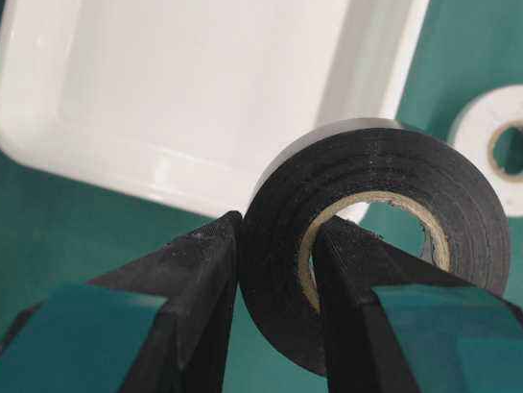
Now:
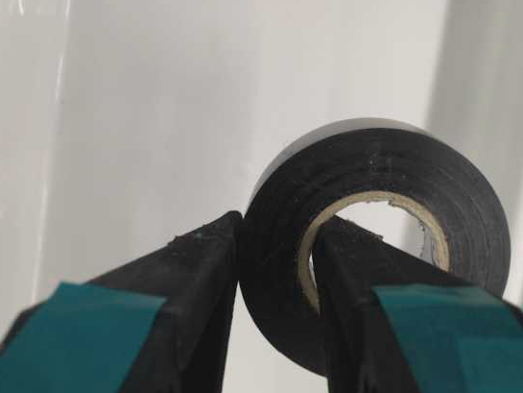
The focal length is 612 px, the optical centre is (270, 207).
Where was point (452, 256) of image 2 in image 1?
moved
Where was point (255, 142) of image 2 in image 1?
out of view
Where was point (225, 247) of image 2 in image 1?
on the gripper
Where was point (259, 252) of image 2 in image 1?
moved
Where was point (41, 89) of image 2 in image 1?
out of view
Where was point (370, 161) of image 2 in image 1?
moved
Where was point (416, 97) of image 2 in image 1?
out of view
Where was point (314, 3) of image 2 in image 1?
out of view
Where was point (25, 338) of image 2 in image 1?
on the gripper
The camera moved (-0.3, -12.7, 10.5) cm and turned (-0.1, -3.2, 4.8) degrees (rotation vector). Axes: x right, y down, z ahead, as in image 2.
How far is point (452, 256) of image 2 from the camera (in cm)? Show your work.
In image 1: it moved, so can't triangulate
Depth by eye: about 13.8 cm
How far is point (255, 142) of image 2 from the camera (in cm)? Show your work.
In image 1: out of view, so can't triangulate
Depth by eye: about 26.2 cm
